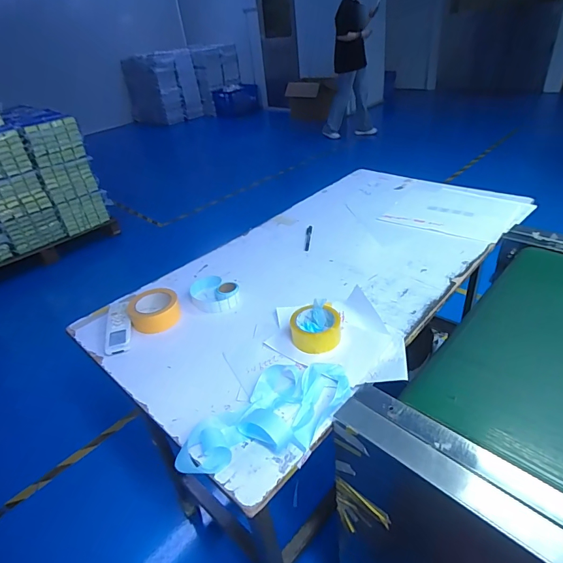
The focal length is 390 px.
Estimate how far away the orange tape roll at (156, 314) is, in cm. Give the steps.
Endpoints: (126, 311), (180, 311)
Real size ≈ 12.2 cm
Size in the image = 180 - 126 = 54 px
Depth = focal length × real size / size in the image = 390 × 12.2 / 54 = 88.1 cm
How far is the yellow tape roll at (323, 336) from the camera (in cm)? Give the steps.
Endpoints: (290, 329), (341, 329)
Real size ≈ 10.2 cm
Size in the image = 341 - 290 = 51 px
Depth = focal length × real size / size in the image = 390 × 10.2 / 51 = 78.0 cm
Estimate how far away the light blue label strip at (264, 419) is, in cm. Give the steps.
Endpoints: (193, 474), (332, 364)
Real size ≈ 28.3 cm
Size in the image = √((332 - 193)² + (474 - 364)²) = 177 px
Depth = focal length × real size / size in the image = 390 × 28.3 / 177 = 62.4 cm
